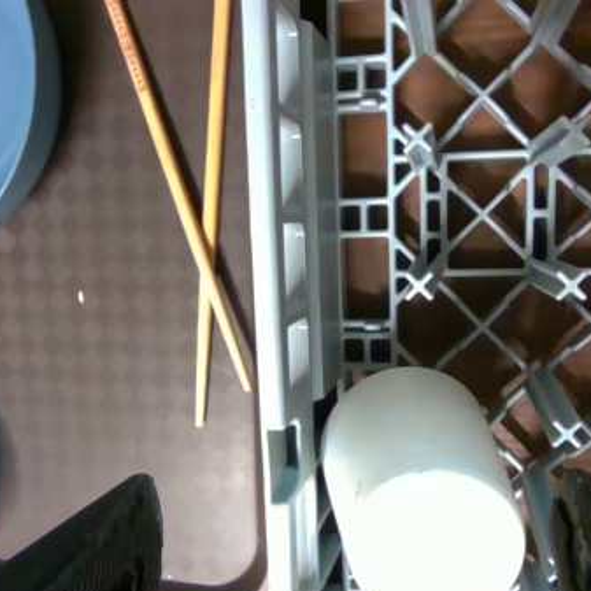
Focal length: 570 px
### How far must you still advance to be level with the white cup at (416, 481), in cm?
7.0 cm

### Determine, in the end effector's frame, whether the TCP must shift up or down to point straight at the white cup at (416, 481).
Down

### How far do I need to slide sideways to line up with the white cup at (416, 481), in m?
Right: 0.022 m

